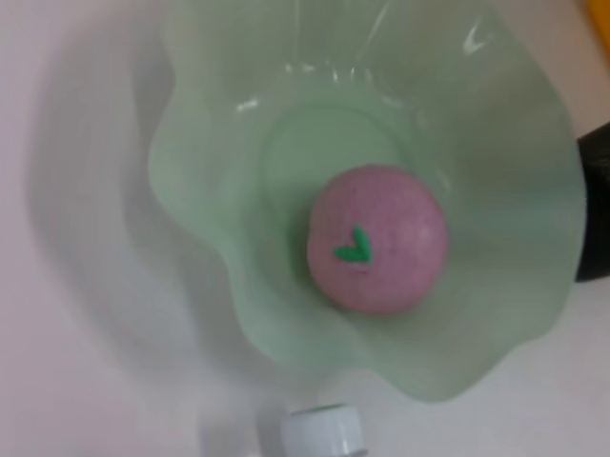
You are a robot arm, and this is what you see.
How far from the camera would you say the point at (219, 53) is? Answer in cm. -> 26.6 cm
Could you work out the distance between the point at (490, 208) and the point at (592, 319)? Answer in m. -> 0.099 m
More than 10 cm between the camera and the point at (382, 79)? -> yes
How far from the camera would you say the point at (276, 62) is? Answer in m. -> 0.302 m
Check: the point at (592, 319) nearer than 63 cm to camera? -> yes
